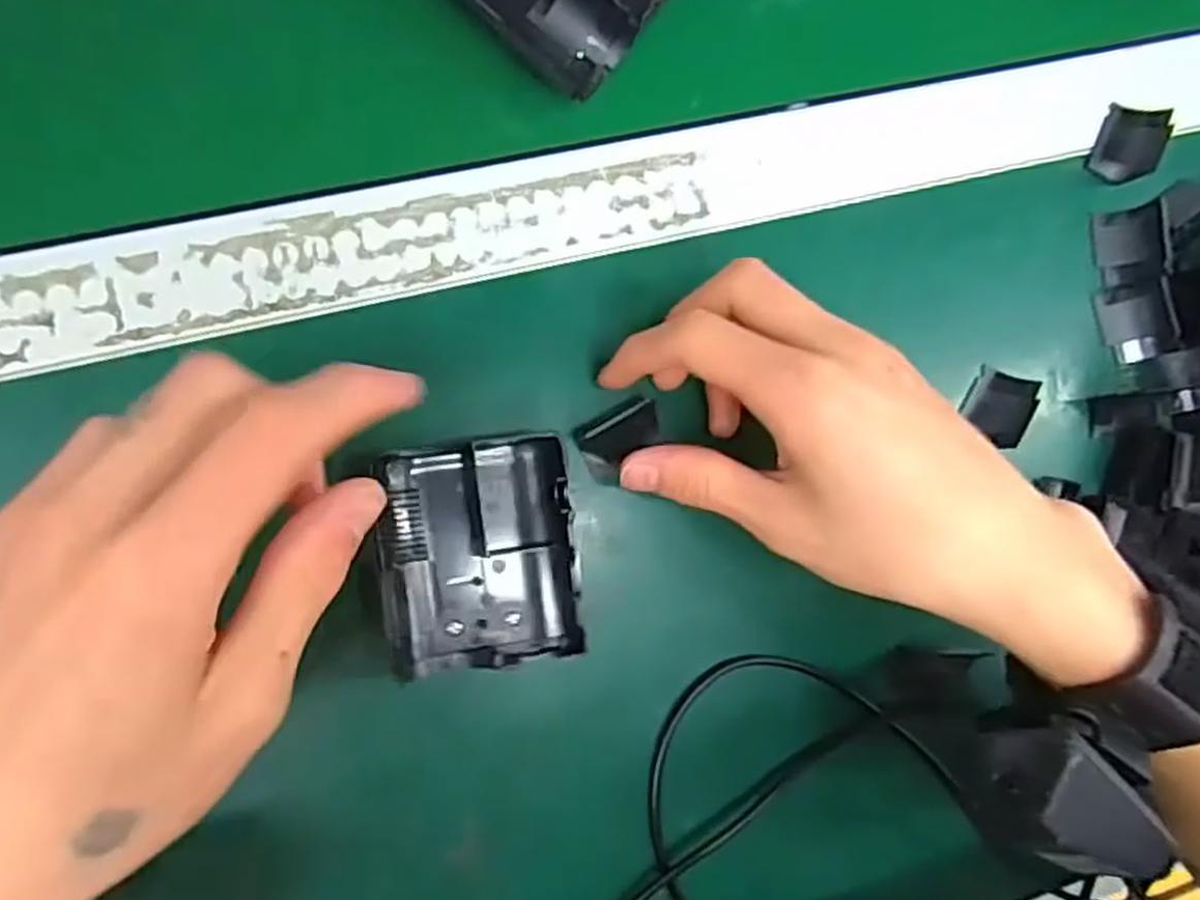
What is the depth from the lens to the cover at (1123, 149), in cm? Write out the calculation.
Opposite edges: (1091, 146), (1167, 146)
True size across the view ≈ 3.2 cm
Size in the image = 1167 − 1091 = 76 px
Focal length ≈ 810 px
Depth = focal length × true size / size in the image = 810 × 3.2 / 76 = 34.1 cm
